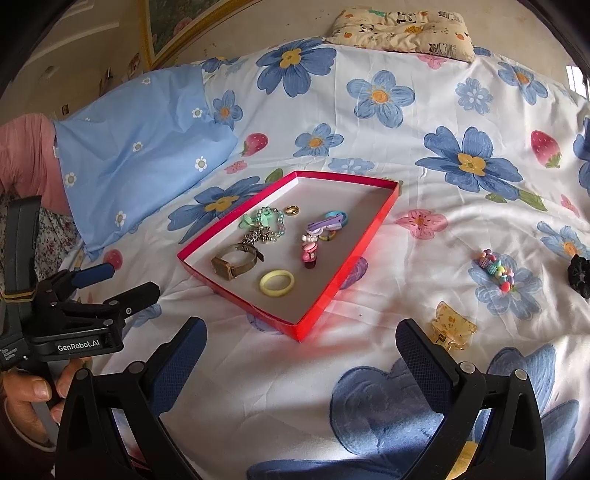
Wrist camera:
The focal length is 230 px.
Operator: How far from the camera would you say the light-blue pillow seen at (147, 162) is?
Robot: 57.9 cm
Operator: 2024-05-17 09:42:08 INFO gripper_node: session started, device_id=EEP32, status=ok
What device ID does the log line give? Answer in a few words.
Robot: EEP32
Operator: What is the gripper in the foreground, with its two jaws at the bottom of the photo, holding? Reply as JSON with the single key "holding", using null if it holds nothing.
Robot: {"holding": null}
Operator: Looking from the camera, how much further away is the spot at (204, 303) than the spot at (479, 302)?
Robot: 7.0 cm
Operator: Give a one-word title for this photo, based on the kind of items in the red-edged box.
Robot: Accessories
Operator: The spot at (253, 199) is how far from the camera?
Robot: 37.7 cm
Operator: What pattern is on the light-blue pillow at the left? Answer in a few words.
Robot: small white flowers
Operator: What's the depth of the spot at (170, 170) in this frame?
Robot: 59.7 cm
